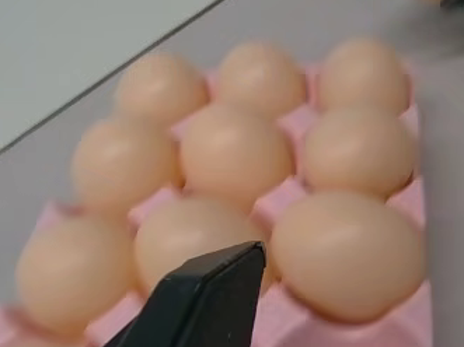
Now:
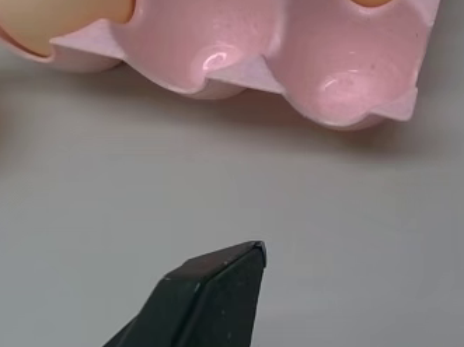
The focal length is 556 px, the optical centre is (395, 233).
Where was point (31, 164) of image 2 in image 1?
out of view
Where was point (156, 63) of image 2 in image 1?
out of view
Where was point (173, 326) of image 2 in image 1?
on the gripper
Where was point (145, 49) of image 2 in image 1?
out of view
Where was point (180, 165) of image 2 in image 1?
out of view
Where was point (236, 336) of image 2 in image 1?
on the gripper
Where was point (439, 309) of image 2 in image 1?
out of view
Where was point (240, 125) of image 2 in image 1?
out of view
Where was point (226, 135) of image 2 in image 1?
out of view
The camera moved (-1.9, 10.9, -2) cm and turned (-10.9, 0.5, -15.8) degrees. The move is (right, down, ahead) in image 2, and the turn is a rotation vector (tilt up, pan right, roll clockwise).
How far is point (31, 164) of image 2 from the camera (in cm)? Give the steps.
In image 1: out of view, so can't triangulate
Depth ≈ 15.9 cm
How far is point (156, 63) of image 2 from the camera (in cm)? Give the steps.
In image 1: out of view, so can't triangulate
Depth ≈ 16.1 cm
